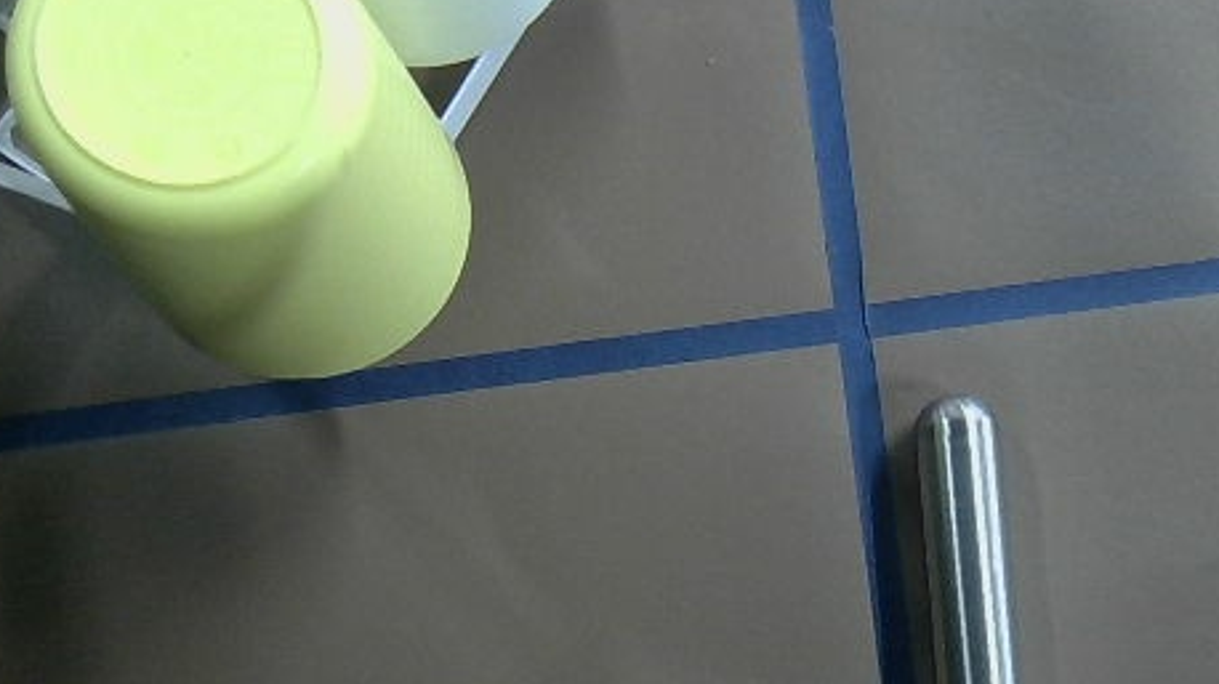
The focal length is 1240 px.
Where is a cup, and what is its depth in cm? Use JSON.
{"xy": [222, 115], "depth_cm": 19.8}
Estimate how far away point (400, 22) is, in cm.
25.5
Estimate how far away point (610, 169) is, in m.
0.35
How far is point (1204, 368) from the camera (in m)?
0.35
